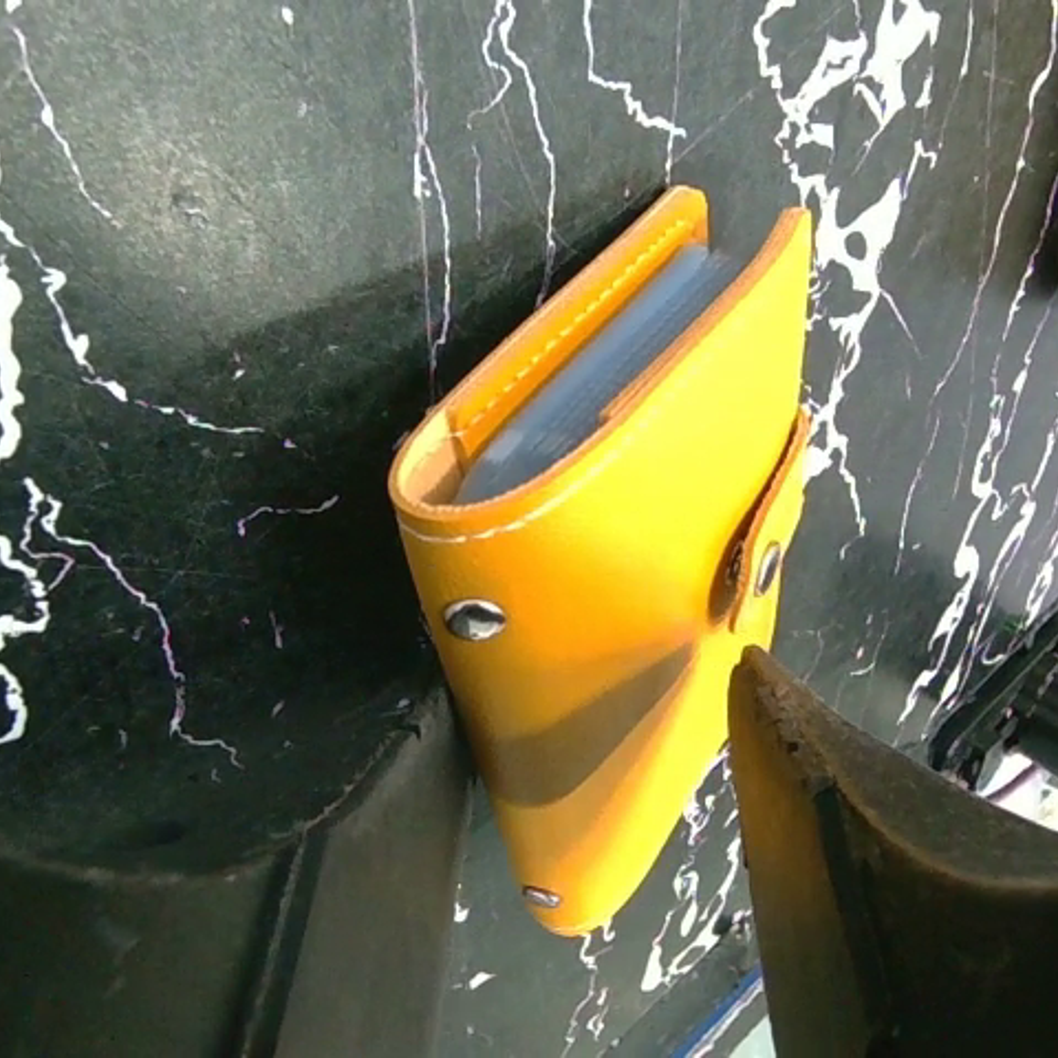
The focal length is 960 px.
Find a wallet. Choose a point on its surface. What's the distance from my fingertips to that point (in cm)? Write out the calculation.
Where the fingertips would meet: pixel (598, 652), depth ≈ 14.9 cm
Wallet: pixel (600, 468), depth ≈ 10.3 cm
Forward = object depth - fingertip depth = 10.3 - 14.9 = -4.6 cm
Right of the fingertips ≈ 0.1 cm
Down from the fingertips ≈ -2.5 cm
Distance = √(forward² + right² + down²) = √((-4.6)² + 0.1² + (-2.5)²) = 5.2 cm
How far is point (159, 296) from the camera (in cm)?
9.1
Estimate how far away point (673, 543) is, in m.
0.12
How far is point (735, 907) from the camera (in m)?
0.32
